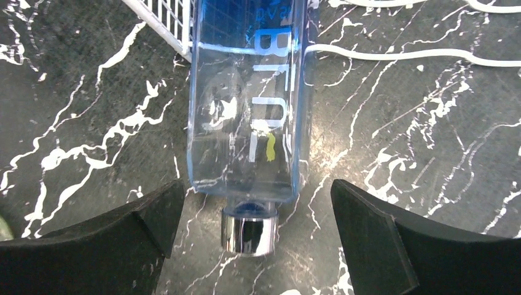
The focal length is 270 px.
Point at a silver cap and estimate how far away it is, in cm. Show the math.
Pixel: (248, 233)
Edges: (221, 232), (275, 236)
Size in pixels = √((275 - 221)² + (236 - 232)²) = 54 px
True size ≈ 3.1 cm
Distance from the camera = focal length · true size / size in pixels = 270 · 3.1 / 54 = 15.5 cm
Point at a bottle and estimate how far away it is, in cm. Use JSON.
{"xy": [254, 34], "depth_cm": 18.8}
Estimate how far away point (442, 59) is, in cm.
20.2
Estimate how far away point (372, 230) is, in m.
0.096
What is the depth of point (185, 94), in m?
0.204
